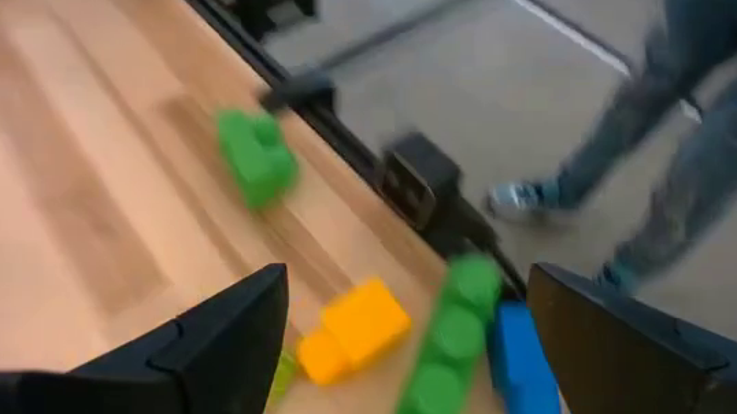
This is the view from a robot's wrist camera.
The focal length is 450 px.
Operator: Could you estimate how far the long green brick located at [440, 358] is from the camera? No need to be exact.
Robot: About 22 cm
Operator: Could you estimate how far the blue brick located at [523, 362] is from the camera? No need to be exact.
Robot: About 22 cm
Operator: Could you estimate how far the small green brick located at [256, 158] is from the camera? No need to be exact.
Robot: About 28 cm
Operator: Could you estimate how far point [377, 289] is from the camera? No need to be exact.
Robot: About 24 cm
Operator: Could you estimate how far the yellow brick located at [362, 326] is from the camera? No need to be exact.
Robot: About 23 cm
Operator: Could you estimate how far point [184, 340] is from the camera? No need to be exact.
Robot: About 7 cm
